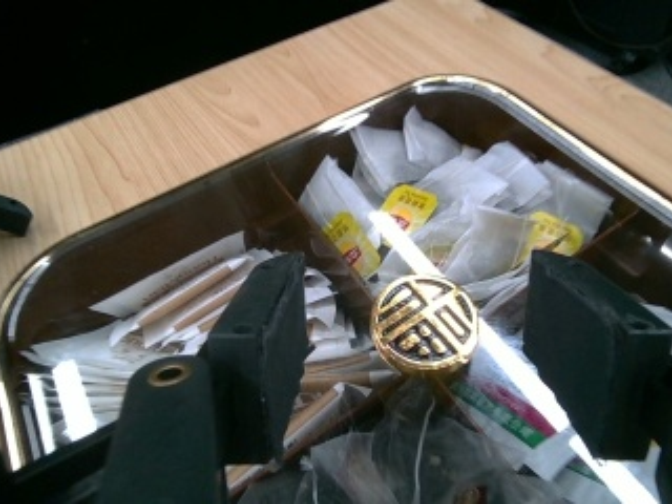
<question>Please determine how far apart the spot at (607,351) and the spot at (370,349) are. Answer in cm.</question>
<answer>10.2 cm.</answer>
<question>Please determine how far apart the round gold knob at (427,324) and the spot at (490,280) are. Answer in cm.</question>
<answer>5.5 cm.</answer>
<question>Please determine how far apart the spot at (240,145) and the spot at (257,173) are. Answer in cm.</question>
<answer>11.0 cm.</answer>
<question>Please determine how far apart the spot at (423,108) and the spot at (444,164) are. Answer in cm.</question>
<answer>4.3 cm.</answer>
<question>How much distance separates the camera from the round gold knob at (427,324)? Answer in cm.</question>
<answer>13.5 cm.</answer>
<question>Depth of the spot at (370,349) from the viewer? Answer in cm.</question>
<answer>16.4 cm.</answer>
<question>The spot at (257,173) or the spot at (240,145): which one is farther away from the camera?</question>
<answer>The spot at (240,145).</answer>
